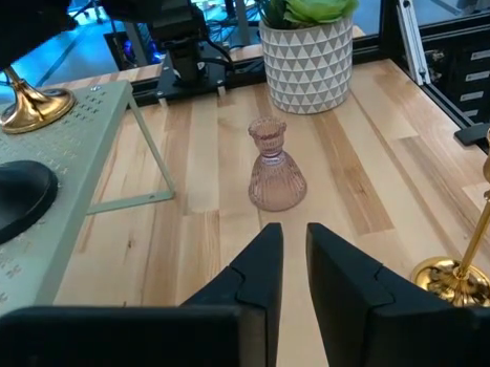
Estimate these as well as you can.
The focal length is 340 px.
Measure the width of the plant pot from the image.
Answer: 12.6cm
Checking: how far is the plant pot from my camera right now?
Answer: 45.4cm
